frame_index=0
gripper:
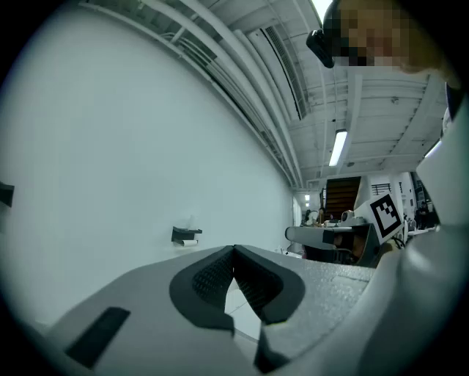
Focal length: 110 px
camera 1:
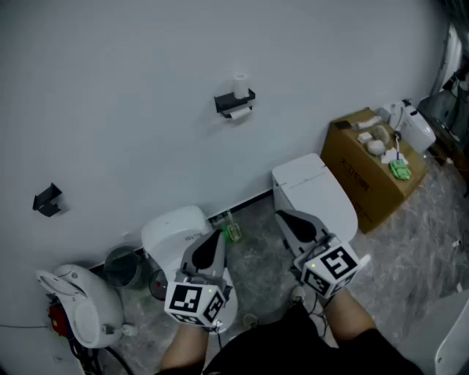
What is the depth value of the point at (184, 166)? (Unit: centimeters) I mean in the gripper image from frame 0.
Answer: Approx. 78 cm
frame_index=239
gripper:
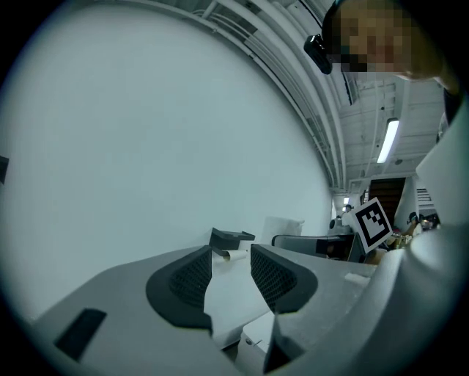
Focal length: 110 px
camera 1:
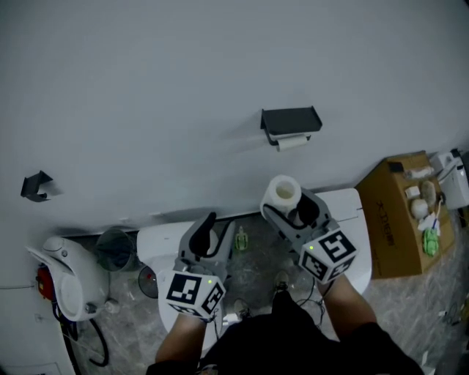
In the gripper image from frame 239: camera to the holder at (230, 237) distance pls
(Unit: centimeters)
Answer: Approx. 39 cm
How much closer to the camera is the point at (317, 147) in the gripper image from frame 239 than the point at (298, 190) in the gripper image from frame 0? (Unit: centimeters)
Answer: 312 cm
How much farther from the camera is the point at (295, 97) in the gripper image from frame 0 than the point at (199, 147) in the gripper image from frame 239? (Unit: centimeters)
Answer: 71 cm
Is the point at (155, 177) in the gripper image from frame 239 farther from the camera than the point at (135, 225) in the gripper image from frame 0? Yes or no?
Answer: No
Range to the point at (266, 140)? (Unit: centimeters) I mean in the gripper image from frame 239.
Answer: Approx. 76 cm
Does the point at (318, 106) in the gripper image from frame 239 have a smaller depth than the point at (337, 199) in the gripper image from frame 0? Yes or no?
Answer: Yes
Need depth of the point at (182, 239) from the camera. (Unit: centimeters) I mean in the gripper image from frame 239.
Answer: Approx. 37 cm
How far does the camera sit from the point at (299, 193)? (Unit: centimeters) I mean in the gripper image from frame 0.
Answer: Approx. 524 cm
